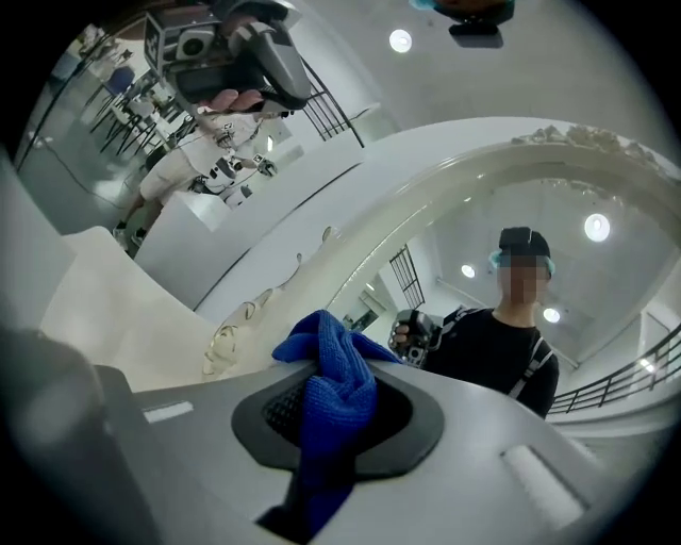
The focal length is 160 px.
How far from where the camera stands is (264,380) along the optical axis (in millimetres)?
64

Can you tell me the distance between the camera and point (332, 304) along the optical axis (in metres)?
0.176

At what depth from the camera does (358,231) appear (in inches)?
7.65

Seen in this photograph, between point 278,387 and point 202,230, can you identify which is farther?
point 202,230

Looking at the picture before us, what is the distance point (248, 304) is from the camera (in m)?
0.239

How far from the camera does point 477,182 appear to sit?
0.186m

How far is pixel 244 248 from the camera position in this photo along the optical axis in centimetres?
89.5

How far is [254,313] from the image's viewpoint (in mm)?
217

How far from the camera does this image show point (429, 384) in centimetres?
6.1

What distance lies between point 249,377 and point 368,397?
0.059 metres

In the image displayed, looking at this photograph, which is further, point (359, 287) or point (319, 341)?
point (359, 287)

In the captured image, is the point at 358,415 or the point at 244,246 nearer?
the point at 358,415

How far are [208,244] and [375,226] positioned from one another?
3.362 ft

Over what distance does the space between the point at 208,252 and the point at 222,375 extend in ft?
3.103

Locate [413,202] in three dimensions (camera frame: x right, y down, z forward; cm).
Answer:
(10.2, -10.2, 20.0)

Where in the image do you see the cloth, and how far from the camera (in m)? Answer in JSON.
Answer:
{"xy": [338, 378], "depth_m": 0.076}

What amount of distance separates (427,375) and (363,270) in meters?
0.137

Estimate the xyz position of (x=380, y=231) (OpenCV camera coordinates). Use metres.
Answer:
(0.052, -0.057, 0.197)
